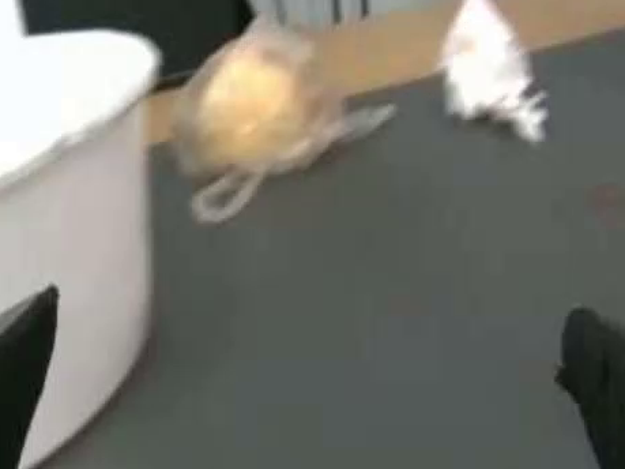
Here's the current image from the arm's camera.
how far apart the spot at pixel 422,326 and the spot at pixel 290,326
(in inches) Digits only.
2
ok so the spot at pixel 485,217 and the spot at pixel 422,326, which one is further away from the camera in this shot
spot at pixel 485,217
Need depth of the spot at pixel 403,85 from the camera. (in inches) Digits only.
22
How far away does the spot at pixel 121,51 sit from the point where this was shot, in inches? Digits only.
12
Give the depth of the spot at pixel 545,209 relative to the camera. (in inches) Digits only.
14
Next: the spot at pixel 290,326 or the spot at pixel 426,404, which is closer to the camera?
spot at pixel 426,404
